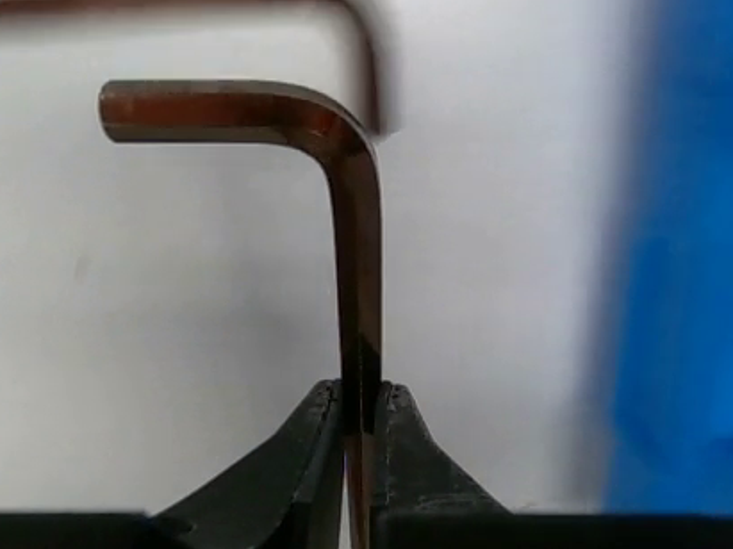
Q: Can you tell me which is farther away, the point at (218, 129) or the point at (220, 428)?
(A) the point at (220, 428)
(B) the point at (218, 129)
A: A
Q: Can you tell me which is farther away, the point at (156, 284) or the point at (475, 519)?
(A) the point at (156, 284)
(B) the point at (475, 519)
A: A
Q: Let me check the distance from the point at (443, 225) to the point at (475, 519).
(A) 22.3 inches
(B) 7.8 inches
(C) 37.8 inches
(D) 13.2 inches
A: B
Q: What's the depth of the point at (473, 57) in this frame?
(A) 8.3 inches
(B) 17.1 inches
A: A
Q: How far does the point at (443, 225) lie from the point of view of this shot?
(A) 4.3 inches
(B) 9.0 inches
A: B
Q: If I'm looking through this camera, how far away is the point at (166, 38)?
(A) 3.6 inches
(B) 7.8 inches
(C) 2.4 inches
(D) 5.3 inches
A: B
